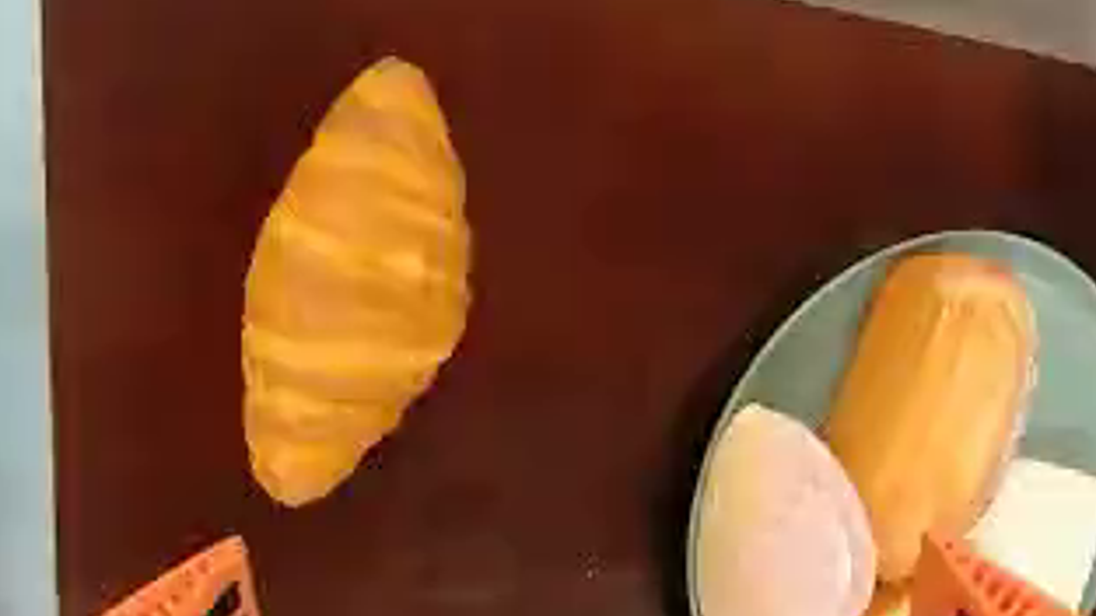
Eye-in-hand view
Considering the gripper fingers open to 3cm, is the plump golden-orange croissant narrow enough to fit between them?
nope
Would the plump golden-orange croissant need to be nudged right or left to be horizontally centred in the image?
right
